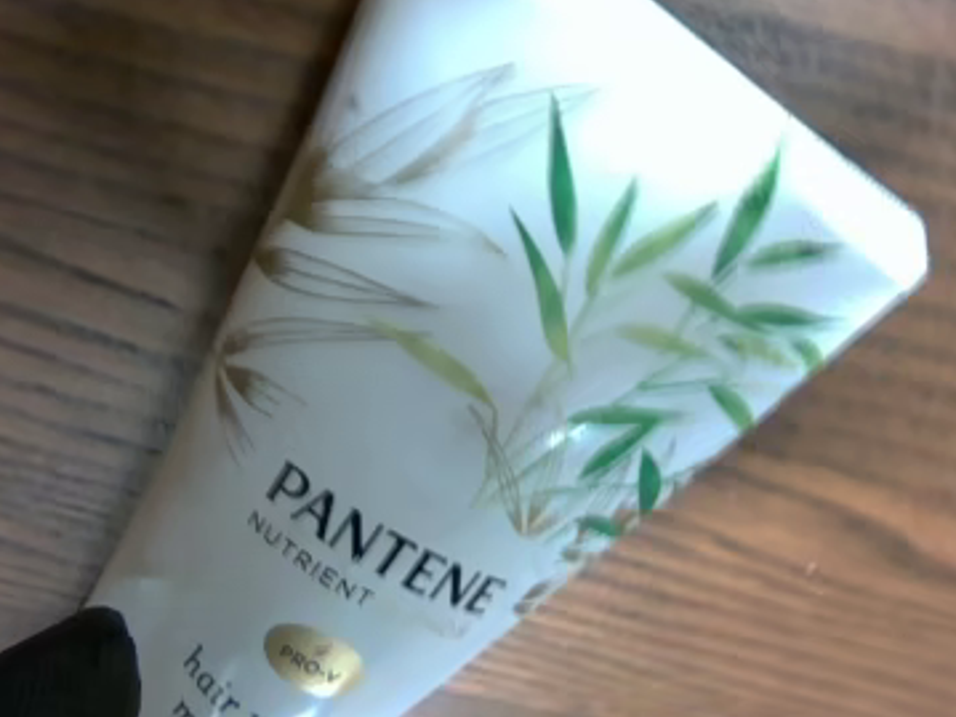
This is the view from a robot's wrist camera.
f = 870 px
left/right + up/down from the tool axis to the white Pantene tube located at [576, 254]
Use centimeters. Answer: right 0; up 4
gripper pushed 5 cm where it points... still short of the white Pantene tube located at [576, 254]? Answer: nope
